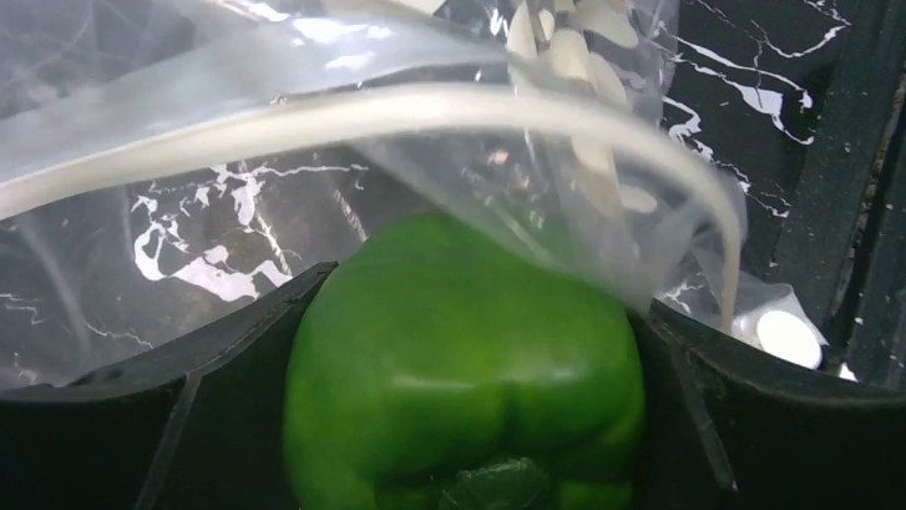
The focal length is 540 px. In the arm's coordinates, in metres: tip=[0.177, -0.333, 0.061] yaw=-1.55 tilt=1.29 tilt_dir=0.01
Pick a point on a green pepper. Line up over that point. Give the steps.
Green pepper: at (465, 398)
Going straight down, the gripper lands at: (459, 320)
Gap right in the image ~ -0.002 m
Gap up in the image ~ -0.037 m
Image right, in the arm's axes = (cos(yaw), sin(yaw)) = (cos(-1.55), sin(-1.55)) = (0.021, -1.000)
Image up, in the arm's axes = (-sin(yaw), cos(yaw)) = (1.000, 0.021)
Move = gap right * image right + gap up * image up = -0.002 * (0.021, -1.000) + (-0.037) * (1.000, 0.021) = (-0.037, 0.001) m
Goal = tip + move = (0.177, -0.333) + (-0.037, 0.001) = (0.140, -0.332) m
Distance to move = sqrt((-0.037)**2 + 0.001**2) = 0.037 m
Already lined up (within 0.02 m)? 0.037 >= 0.02, so no
